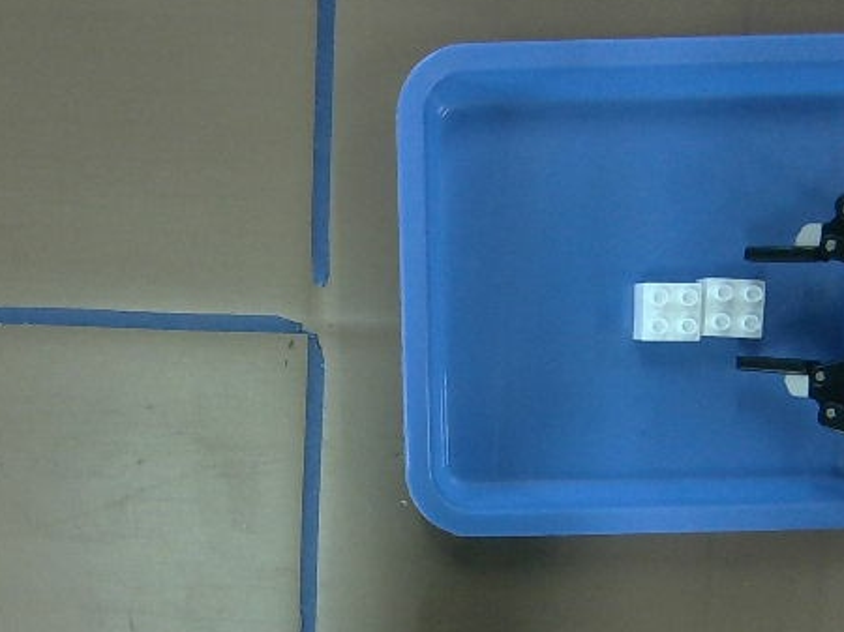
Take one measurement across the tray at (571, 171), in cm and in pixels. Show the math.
Physical size ~ 26.3 cm
Edges: (687, 38), (697, 529)
Size in pixels = sqrt((697 - 687)**2 + (529 - 38)**2) = 491 px
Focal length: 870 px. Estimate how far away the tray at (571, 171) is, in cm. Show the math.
Distance = focal length * physical size / size in pixels = 870 * 26.3 / 491 = 46.6 cm
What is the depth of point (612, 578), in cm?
51.0
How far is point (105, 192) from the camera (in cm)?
49.8
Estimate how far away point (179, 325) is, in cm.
50.3
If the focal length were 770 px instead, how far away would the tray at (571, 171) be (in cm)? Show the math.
Distance = focal length * physical size / size in pixels = 770 * 26.3 / 491 = 41.2 cm
